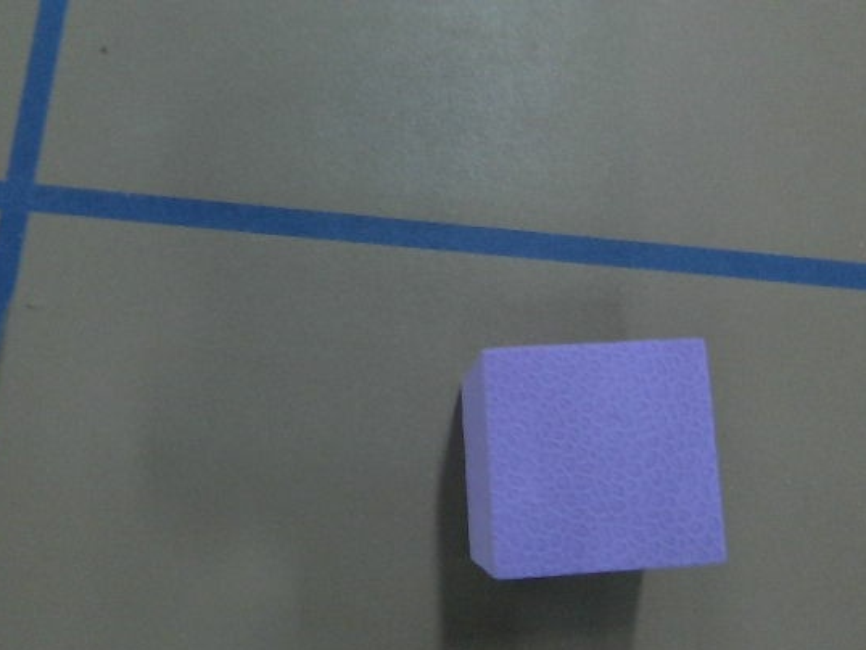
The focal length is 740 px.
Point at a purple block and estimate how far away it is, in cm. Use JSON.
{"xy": [589, 435], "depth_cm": 19.5}
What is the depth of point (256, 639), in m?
0.242
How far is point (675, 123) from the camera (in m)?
0.271
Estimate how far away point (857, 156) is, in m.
0.273
